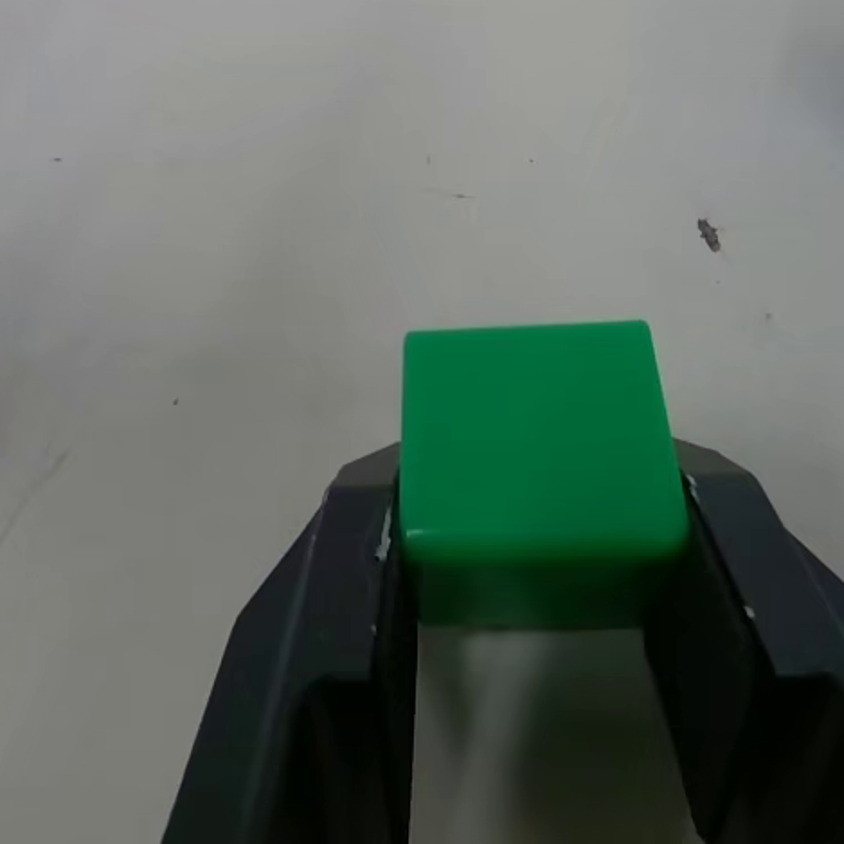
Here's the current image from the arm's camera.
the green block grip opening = 28 millimetres
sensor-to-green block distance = 72 millimetres
